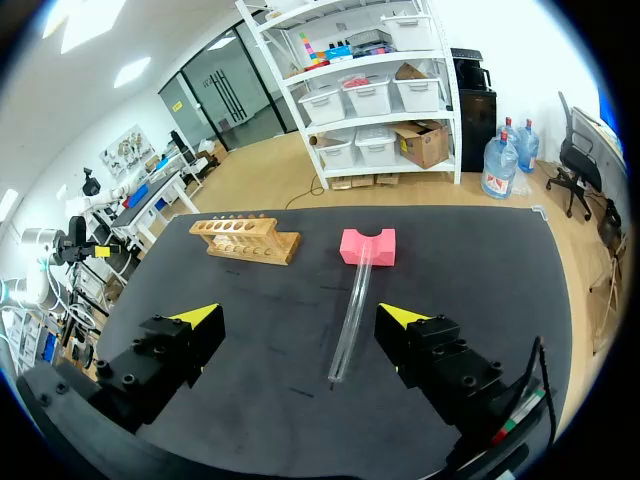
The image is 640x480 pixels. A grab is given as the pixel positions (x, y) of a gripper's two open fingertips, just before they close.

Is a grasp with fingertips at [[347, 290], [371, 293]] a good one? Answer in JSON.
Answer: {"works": true}

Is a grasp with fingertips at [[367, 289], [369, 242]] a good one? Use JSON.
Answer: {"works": false, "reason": "slips"}

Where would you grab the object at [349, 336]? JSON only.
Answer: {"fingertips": [[343, 277], [383, 284]]}

